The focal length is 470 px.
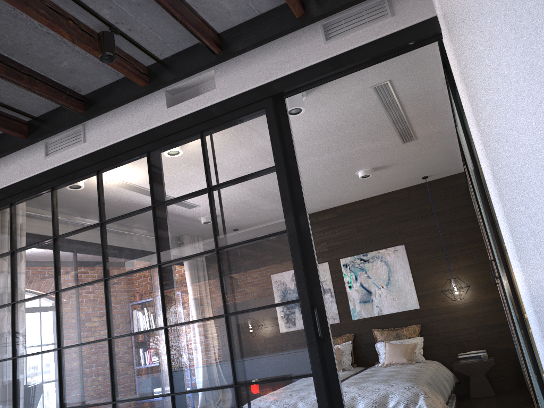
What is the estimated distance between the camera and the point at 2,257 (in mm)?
3483

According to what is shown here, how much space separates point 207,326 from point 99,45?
161 centimetres

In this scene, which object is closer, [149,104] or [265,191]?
[265,191]

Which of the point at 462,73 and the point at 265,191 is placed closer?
the point at 462,73

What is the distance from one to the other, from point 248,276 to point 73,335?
1.33 metres

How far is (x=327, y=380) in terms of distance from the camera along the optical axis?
7.75 feet

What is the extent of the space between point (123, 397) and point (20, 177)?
1.82 m

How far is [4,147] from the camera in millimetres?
3309

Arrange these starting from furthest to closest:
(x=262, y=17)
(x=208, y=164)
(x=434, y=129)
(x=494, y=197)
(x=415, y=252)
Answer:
(x=415, y=252) > (x=434, y=129) > (x=208, y=164) > (x=262, y=17) > (x=494, y=197)

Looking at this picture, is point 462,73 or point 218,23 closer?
point 462,73

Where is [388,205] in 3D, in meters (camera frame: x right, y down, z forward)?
(1.64, -0.02, 6.61)

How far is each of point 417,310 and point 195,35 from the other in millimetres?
4924

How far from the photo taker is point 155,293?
285cm

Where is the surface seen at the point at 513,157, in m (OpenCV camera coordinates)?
(0.54, -0.11, 1.06)

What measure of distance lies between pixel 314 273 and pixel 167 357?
3.30 feet

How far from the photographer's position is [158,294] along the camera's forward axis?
2.84 meters

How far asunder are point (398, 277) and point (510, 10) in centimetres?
599

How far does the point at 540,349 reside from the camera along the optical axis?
6.30 ft

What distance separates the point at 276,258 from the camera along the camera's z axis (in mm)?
2561

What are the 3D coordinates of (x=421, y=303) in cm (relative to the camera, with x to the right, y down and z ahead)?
(196, 127, 619)

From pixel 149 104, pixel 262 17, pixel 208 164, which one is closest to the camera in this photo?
pixel 262 17

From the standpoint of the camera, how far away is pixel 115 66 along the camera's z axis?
263 cm

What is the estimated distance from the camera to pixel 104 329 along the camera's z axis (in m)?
2.96
